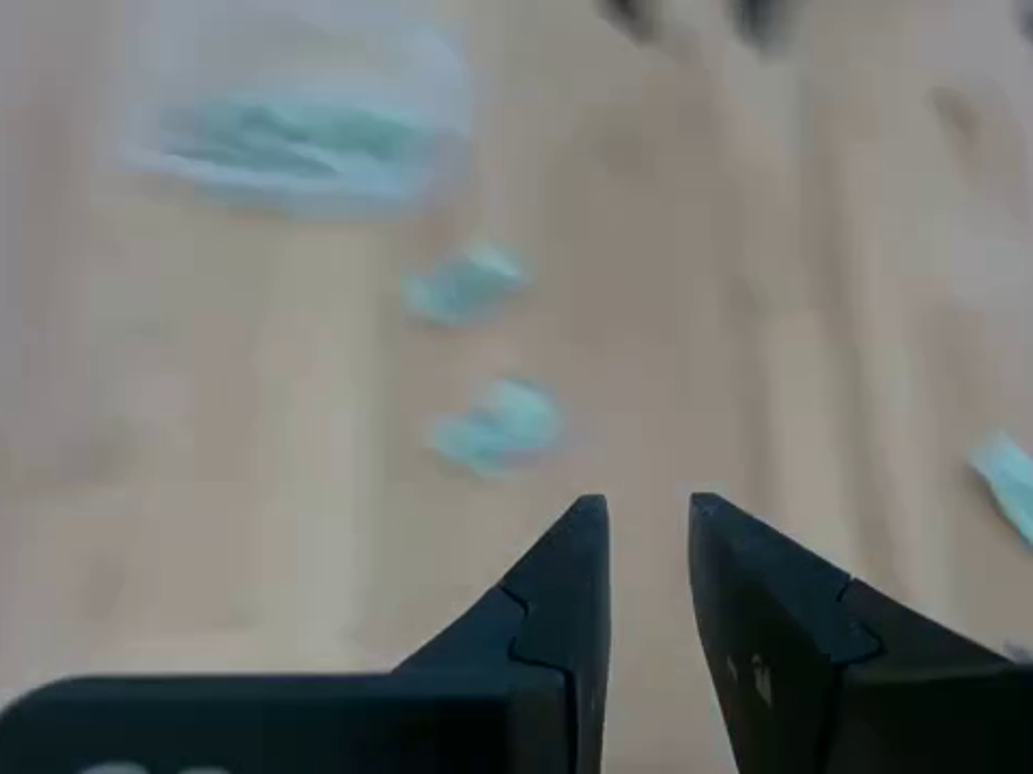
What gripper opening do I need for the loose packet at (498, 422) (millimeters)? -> 33 mm
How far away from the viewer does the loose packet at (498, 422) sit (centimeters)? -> 33.3 cm
